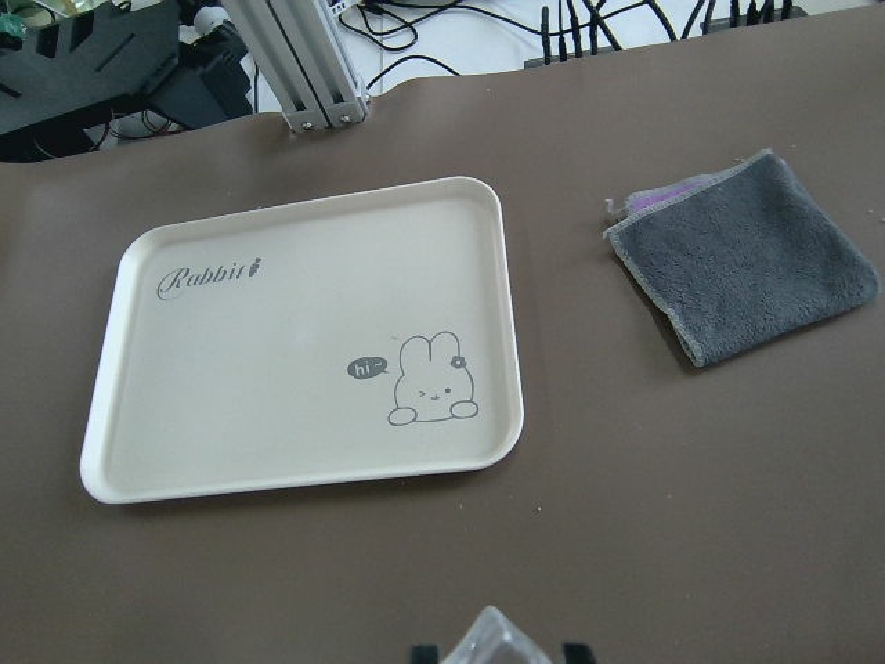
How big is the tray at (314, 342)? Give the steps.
True size ~ 30.7 cm
Edges: (101, 358), (512, 319)
Size in the image = sqrt((512 - 101)**2 + (358 - 319)**2) = 413 px
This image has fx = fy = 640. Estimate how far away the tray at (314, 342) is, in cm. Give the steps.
Distance from the camera = focal length * true size / size in the image = 640 * 30.7 / 413 = 47.6 cm
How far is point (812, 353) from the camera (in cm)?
38.5
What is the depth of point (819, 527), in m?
0.345
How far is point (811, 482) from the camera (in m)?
0.355
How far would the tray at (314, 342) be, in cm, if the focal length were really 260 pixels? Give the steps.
Distance from the camera = focal length * true size / size in the image = 260 * 30.7 / 413 = 19.3 cm
